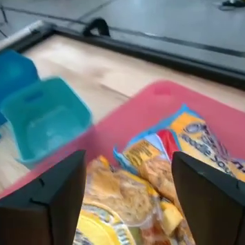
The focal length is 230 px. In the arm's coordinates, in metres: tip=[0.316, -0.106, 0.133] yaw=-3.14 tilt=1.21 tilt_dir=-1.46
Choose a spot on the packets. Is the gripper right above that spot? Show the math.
Packets: pixel (205, 150)
Where the gripper would land: (155, 234)
Error right in the picture ≈ 0.057 m
Error up in the picture ≈ 0.069 m
Picture right, in the arm's axes = (cos(yaw), sin(yaw)) = (cos(-3.14), sin(-3.14)) = (-1.000, -0.002)
Picture up, in the arm's axes = (-sin(yaw), cos(yaw)) = (0.002, -1.000)
Move = error right × picture right + error up × picture up = 0.057 × (-1.000, -0.002) + 0.069 × (0.002, -1.000) = (-0.057, -0.069) m
New position = tip + move = (0.316, -0.106) + (-0.057, -0.069) = (0.259, -0.175) m
Length of the move = √((-0.057)² + (-0.069)²) = 0.089 m
Lined up (within 0.02 m)? 0.089 ≥ 0.02, so no
